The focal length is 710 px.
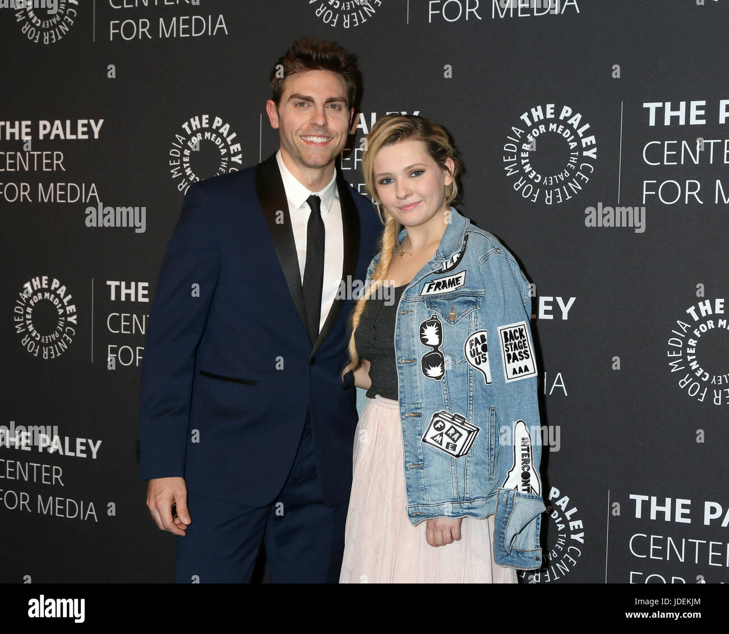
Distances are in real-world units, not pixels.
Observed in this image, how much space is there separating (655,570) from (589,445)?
465 mm

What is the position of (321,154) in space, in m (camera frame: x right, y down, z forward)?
(-0.13, -0.48, 2.08)

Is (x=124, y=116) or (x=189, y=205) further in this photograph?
(x=124, y=116)

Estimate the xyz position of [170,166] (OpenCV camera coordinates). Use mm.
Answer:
(-780, -604, 2857)

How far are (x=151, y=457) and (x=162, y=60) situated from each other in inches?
65.2

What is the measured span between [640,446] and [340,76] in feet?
5.05

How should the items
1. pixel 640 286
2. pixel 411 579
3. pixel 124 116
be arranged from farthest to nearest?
pixel 124 116 > pixel 640 286 > pixel 411 579

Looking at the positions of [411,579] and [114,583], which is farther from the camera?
[114,583]

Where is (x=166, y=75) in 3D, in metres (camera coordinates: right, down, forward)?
(-0.79, -0.97, 2.84)

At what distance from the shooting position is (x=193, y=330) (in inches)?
80.4

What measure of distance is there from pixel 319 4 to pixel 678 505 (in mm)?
2153

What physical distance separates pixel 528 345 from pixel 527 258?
27.5 inches

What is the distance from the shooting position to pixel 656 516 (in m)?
2.35

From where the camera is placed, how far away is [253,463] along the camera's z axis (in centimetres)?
205

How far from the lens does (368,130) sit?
2.59 meters

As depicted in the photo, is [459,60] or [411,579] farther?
[459,60]

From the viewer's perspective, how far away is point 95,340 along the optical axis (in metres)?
3.03

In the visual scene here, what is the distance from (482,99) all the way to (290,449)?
4.43ft

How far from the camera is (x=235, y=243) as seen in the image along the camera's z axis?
204 cm

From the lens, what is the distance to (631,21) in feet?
7.42

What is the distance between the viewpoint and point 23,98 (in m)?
3.09

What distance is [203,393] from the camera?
2100 mm

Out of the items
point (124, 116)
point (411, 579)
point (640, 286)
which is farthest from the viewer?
point (124, 116)
